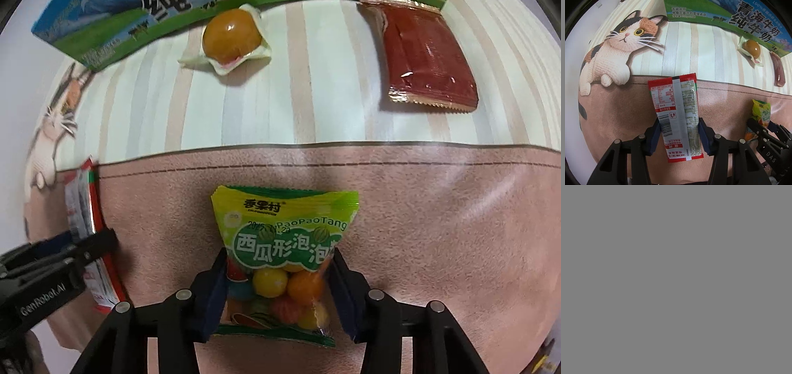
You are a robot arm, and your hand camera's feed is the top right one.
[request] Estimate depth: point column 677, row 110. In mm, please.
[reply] It's about 98 mm away.
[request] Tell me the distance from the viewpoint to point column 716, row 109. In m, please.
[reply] I'd say 0.129 m.
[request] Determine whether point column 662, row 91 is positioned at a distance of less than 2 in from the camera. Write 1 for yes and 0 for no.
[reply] 0
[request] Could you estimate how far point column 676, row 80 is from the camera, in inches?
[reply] Somewhere near 3.7 in.
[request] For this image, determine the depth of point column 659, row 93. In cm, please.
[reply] 9.8 cm, roughly.
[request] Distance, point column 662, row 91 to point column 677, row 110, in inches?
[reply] I'd say 1.1 in.
